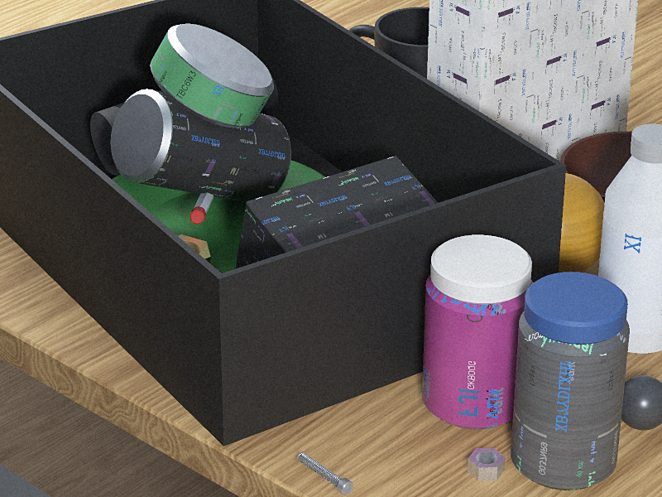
Q: If I'm looking through this camera, how far away is the spot at pixel (317, 281)? No need to be exact.
A: about 1.2 metres
Q: How far does the can at pixel (212, 75) sit from the jar at pixel (473, 330)? No need to be exact.
A: about 0.3 metres
Q: Give me the range from the camera to the nut at pixel (486, 464). No need to be exact.
A: about 1.2 metres
Q: Depth to the jar at pixel (473, 330), please. No need to be exact.
A: about 1.2 metres
Q: Quick one: depth of the spot at pixel (134, 333)? No need to be exact.
A: about 1.3 metres
Q: Say the depth of the ball at pixel (642, 402). No need to be exact.
A: about 1.2 metres
Q: Tell me how far it is between the nut at pixel (486, 464) and the ball at pixel (642, 402). No need to be exact.
A: about 0.1 metres
